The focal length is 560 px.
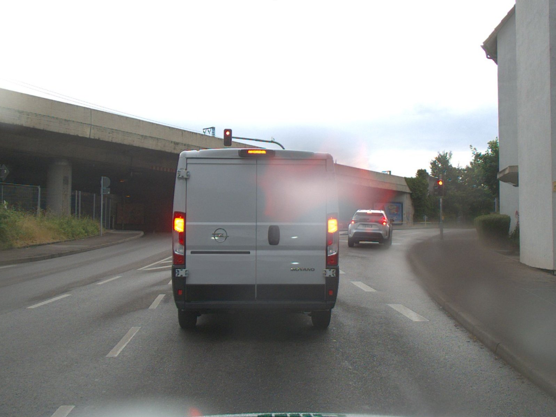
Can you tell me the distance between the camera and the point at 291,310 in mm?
7427

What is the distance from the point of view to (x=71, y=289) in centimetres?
1117

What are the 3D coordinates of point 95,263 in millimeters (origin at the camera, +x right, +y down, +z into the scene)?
(-5403, 1564, 16534)

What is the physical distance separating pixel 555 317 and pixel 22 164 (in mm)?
40001

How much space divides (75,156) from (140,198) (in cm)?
3697

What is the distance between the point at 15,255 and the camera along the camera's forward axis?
1786 cm

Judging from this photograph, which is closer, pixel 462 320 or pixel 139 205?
pixel 462 320

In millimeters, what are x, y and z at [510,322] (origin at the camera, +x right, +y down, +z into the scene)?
(3005, 1407, 7292)

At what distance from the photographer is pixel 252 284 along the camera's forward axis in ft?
21.7

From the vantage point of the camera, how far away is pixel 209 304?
6.57 metres

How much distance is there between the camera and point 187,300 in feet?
21.3

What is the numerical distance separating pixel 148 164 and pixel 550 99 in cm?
3273

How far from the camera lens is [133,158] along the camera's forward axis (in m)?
40.3

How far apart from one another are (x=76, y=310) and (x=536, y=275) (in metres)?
9.29

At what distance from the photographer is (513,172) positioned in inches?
665

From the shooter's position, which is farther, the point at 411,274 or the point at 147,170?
the point at 147,170

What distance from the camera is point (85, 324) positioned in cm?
763

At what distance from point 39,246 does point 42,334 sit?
1602cm

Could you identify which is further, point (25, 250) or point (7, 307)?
point (25, 250)

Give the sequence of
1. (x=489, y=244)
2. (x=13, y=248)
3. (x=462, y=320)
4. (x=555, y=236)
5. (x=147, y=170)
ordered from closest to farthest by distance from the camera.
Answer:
1. (x=462, y=320)
2. (x=555, y=236)
3. (x=13, y=248)
4. (x=489, y=244)
5. (x=147, y=170)

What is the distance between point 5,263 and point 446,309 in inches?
519

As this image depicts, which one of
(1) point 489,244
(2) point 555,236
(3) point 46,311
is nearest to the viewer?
(3) point 46,311

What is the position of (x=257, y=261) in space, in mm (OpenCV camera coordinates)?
(-247, 600, 6663)
